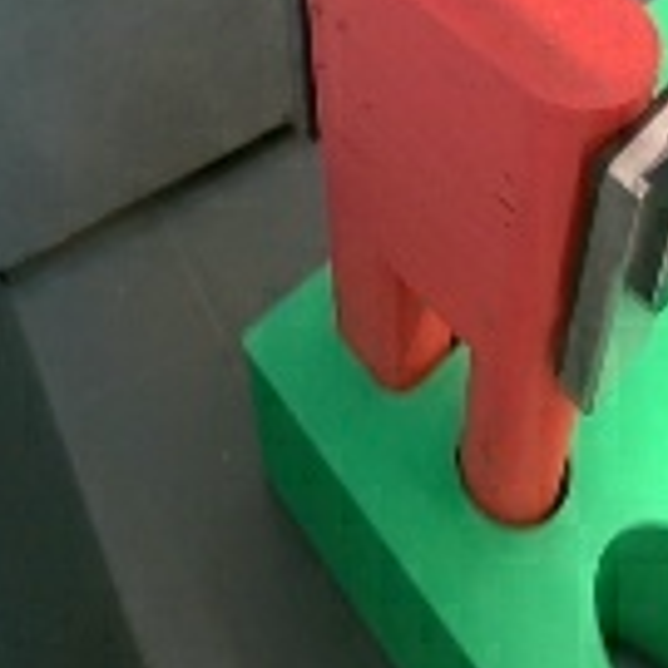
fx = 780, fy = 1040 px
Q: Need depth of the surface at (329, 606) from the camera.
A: The surface at (329, 606) sits 21.5 cm from the camera.
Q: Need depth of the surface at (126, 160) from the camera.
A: The surface at (126, 160) sits 28.2 cm from the camera.
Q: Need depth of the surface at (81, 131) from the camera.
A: The surface at (81, 131) sits 27.7 cm from the camera.
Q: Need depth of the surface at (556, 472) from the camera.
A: The surface at (556, 472) sits 16.2 cm from the camera.
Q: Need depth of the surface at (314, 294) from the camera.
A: The surface at (314, 294) sits 20.2 cm from the camera.
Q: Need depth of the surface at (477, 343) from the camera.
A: The surface at (477, 343) sits 14.7 cm from the camera.
